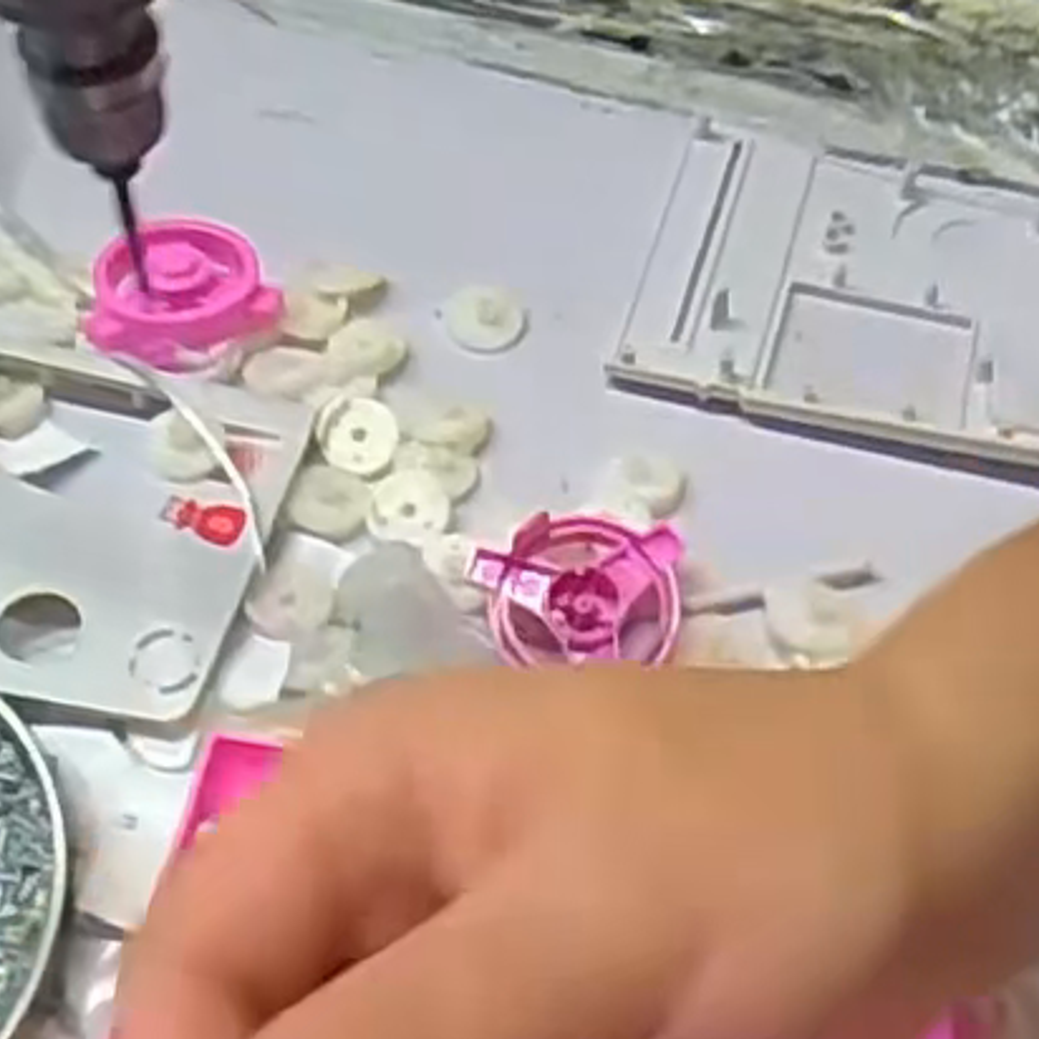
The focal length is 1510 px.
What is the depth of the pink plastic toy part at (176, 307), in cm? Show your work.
Endpoints: (81, 317), (280, 315)
Actual size ≈ 5.9 cm
Apparent size = √((280 - 81)² + (317 - 315)²) = 199 px
Distance = focal length × actual size / apparent size = 1510 × 5.9 / 199 = 44.8 cm
